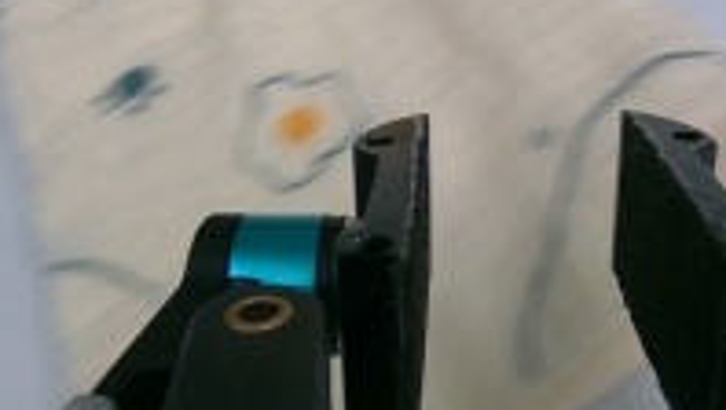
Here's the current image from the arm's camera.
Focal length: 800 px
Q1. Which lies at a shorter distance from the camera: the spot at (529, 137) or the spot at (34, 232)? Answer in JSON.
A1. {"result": "spot at (529, 137)"}

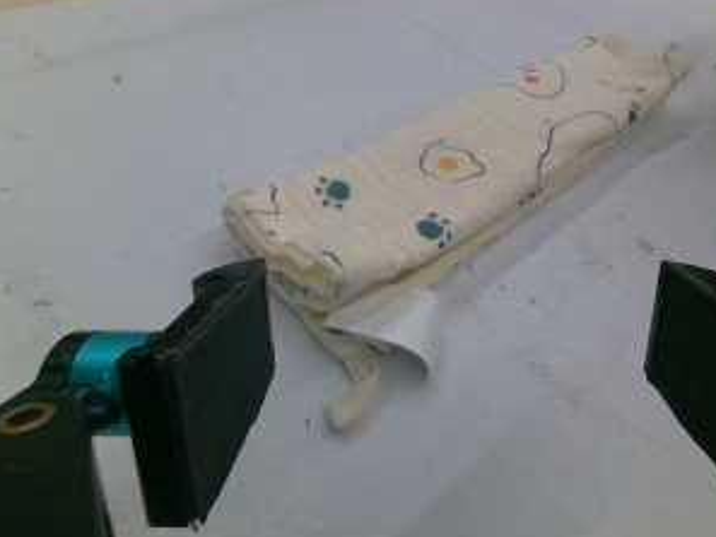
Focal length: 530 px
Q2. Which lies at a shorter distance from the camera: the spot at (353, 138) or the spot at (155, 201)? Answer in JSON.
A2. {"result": "spot at (155, 201)"}

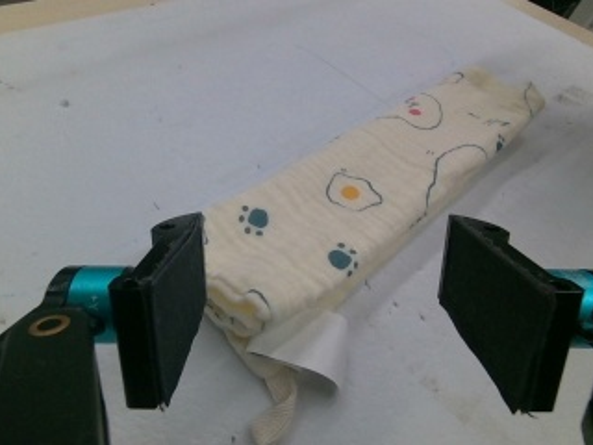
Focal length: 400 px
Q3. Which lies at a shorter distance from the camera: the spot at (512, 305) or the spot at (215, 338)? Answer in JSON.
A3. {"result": "spot at (512, 305)"}

